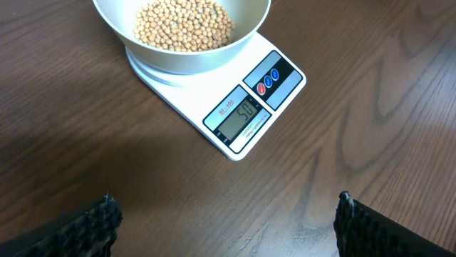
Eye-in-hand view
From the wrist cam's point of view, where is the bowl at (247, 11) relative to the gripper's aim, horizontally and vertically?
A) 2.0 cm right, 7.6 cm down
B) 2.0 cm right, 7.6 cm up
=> B
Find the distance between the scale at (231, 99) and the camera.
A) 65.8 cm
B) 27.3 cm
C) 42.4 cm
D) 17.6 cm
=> B
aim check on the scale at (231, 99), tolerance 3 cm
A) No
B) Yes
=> B
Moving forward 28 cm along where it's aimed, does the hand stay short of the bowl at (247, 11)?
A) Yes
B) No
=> B
